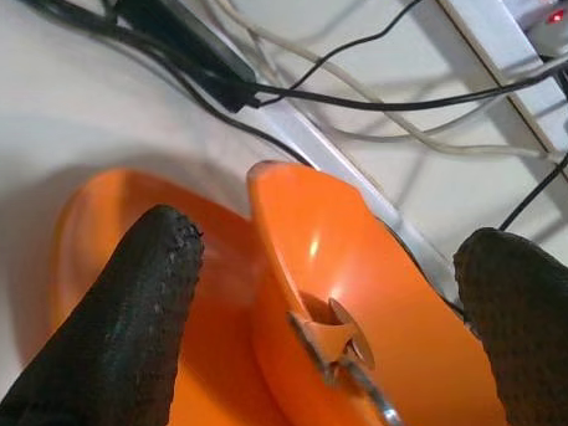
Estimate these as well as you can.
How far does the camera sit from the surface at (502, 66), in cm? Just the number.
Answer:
46.4
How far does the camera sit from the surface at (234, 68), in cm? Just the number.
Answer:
43.0
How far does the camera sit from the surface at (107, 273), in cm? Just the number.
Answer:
7.5
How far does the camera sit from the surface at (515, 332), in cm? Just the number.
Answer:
8.0
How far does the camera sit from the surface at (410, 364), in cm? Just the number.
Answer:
28.9
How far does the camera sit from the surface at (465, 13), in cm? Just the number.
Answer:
44.1
